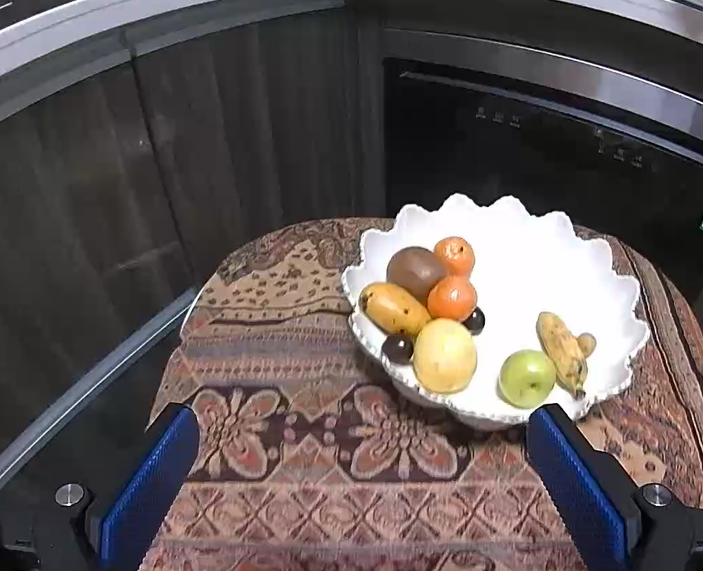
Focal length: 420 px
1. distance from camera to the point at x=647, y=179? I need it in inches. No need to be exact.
18
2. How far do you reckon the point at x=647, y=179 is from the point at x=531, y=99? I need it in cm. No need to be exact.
20
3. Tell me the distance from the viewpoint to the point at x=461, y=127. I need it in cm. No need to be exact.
61
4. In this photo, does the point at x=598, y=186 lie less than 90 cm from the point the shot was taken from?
yes
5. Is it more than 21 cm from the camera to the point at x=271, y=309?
yes
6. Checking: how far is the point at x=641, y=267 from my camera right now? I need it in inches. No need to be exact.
18
